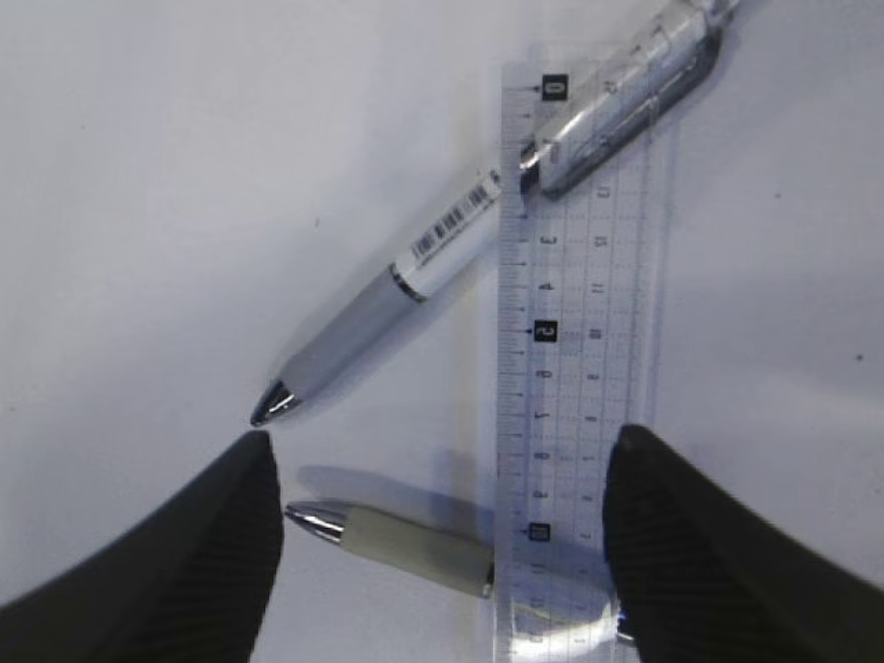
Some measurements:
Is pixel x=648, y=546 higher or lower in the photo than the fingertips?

Pixel x=648, y=546 is lower in the photo.

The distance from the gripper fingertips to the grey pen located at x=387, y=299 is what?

My estimate: 43 mm.

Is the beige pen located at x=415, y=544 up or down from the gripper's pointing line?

Move the gripper down.

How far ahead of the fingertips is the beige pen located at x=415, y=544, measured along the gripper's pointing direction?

Approx. 33 mm.

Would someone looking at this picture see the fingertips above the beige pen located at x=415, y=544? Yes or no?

Yes.

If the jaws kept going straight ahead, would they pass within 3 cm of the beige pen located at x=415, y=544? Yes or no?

No

